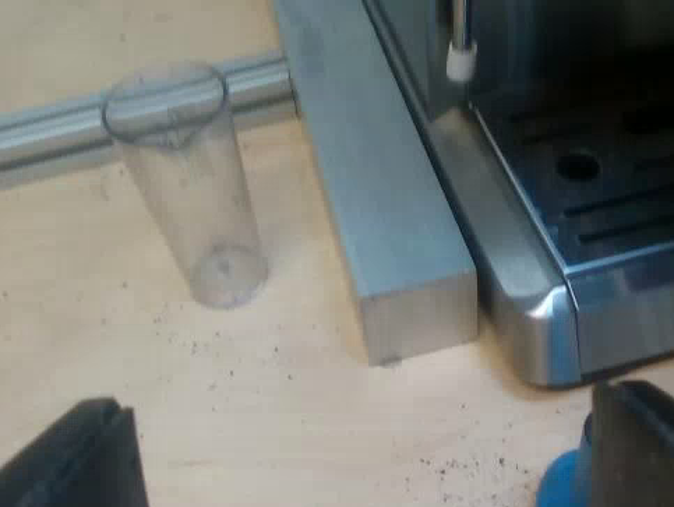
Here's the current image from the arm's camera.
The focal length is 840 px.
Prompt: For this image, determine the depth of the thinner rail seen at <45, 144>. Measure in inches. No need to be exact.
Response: 19

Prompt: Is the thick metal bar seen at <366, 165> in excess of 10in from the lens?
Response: Yes

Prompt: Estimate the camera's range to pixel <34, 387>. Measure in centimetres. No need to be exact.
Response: 40

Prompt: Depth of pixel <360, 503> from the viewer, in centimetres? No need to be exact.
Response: 34

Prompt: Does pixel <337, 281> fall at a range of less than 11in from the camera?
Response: No

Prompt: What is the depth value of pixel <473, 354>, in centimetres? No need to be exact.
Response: 38

